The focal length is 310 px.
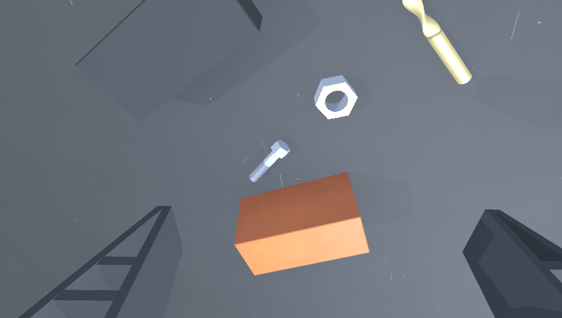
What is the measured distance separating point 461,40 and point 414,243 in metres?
0.212

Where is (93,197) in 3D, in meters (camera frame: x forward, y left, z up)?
(0.289, 0.175, -0.036)

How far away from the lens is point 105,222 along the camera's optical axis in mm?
309

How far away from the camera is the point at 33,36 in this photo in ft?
0.666

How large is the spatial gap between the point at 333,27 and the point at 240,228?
0.553ft

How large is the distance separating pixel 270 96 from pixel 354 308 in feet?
1.054

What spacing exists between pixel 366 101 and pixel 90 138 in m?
0.220

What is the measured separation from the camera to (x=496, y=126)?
0.246 m

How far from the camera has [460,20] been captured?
0.653 feet

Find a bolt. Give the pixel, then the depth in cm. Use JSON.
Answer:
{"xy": [276, 152], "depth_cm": 24.4}

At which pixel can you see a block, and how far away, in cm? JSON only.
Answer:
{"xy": [300, 225], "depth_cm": 24.0}

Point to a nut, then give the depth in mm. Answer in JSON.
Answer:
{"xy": [337, 106], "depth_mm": 227}

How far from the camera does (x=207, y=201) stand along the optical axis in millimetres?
292

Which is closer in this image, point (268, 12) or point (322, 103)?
point (268, 12)

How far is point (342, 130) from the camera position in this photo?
9.74 inches

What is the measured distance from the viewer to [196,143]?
25.4cm

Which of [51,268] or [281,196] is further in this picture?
[51,268]

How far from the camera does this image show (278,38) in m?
0.205

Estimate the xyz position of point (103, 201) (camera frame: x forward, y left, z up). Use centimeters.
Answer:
(29.2, 16.7, -4.0)

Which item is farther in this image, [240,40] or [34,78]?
[34,78]
